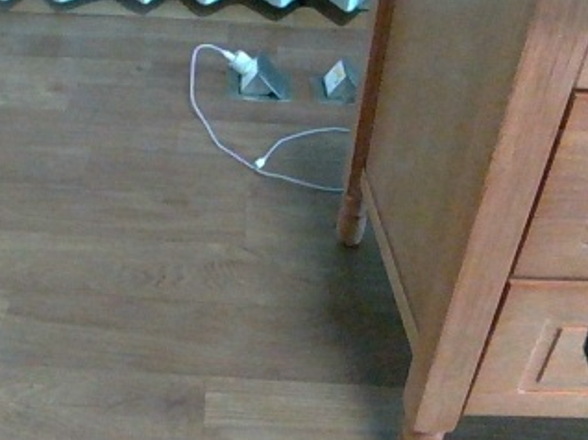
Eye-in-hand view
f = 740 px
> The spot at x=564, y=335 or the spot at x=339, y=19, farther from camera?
When the spot at x=564, y=335 and the spot at x=339, y=19 are compared by camera distance, the farther is the spot at x=339, y=19.
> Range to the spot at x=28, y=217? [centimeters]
From the viewpoint of this photo, the spot at x=28, y=217 is 102.2 cm away.
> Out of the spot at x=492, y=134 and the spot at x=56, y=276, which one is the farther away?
Of the spot at x=492, y=134 and the spot at x=56, y=276, the more remote from the camera is the spot at x=56, y=276.
